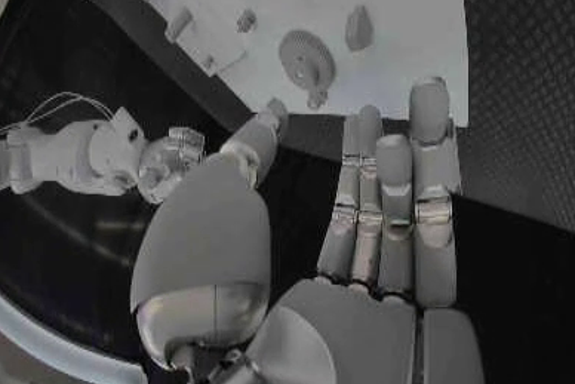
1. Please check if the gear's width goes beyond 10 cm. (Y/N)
N
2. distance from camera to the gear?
17.2 cm
